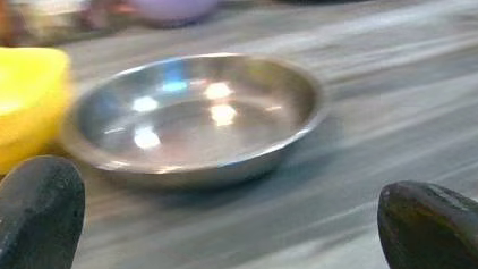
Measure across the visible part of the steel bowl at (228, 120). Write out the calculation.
Actual size ≈ 14.9 cm
Opposite edges: (64, 124), (320, 118)
Size in pixels = √((320 - 64)² + (124 - 118)²) = 256 px
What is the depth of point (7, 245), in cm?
6.5
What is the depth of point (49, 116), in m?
0.272
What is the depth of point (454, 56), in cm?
37.7
